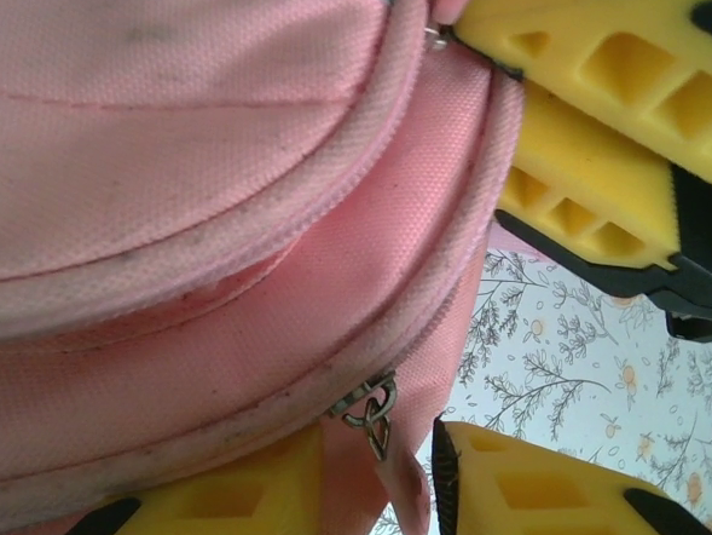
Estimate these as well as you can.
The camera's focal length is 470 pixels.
**Question:** How distant is the spot at pixel (540, 483) from the spot at pixel (571, 477)? [millimeters] Roughly is fine. Digits only.
**Answer:** 5

**Question:** Camera-to-spot at pixel (596, 206) range? [millimeters] Roughly is fine. Digits only.
**Answer:** 90

**Question:** Give me the depth of the spot at pixel (449, 260). [millimeters] Roughly is fine. Digits only.
**Answer:** 69

**Question:** Which is nearer in depth, the spot at pixel (571, 477) or the spot at pixel (631, 281)?
**Answer:** spot at pixel (571, 477)

**Question:** What distance separates the spot at pixel (614, 56) from the camera? [millimeters] Roughly is fine. Digits only.
**Answer:** 68

**Question:** depth of the spot at pixel (302, 354)
[millimeters] Roughly is fine. Digits only.
**Answer:** 69

